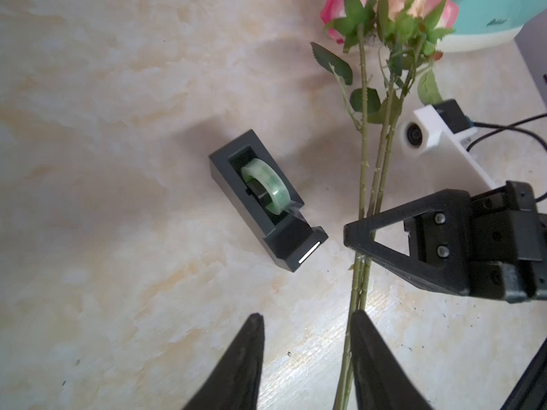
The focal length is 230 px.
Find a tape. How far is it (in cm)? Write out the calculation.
Location: (266, 181)
Endpoints: (249, 162), (287, 210)
Apparent size = √((287 − 249)² + (210 − 162)²) = 61 px
True size ≈ 4.8 cm
Depth = focal length × true size ÷ apparent size = 230 × 4.8 ÷ 61 = 18.1 cm
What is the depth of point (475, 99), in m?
0.417
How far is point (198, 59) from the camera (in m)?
0.250
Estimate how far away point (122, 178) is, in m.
0.206
